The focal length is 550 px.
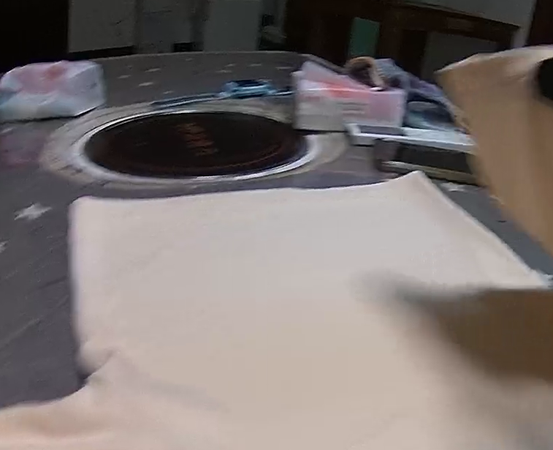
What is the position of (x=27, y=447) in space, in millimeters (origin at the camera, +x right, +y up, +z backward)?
(-100, -79, -182)

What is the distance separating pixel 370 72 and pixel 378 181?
7.13 inches

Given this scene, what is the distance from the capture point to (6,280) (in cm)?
30.9

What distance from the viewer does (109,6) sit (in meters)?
4.444

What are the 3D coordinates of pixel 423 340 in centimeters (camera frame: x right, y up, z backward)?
(7.3, -5.7, -26.1)

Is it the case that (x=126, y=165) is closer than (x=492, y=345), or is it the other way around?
(x=492, y=345)

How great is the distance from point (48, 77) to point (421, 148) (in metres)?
0.451

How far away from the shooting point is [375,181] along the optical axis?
0.474 metres

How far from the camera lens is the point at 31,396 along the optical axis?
0.732ft

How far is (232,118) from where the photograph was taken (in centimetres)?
64.6

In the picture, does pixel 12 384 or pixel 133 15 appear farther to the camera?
pixel 133 15

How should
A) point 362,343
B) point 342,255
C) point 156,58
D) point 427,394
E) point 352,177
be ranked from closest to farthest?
1. point 427,394
2. point 362,343
3. point 342,255
4. point 352,177
5. point 156,58

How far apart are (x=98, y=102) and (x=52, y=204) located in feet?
1.013

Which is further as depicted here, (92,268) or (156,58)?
(156,58)

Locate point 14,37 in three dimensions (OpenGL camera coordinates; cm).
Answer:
(-231.5, 171.0, -416.1)

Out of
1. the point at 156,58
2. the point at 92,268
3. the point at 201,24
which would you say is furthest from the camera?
the point at 201,24

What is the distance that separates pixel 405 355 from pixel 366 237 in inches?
4.96

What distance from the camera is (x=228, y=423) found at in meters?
0.199

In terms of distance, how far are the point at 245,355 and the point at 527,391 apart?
0.442ft

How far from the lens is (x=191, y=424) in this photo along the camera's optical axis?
197mm

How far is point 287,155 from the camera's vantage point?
21.01 inches

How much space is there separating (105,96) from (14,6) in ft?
14.063

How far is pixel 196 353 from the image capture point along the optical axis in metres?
0.242
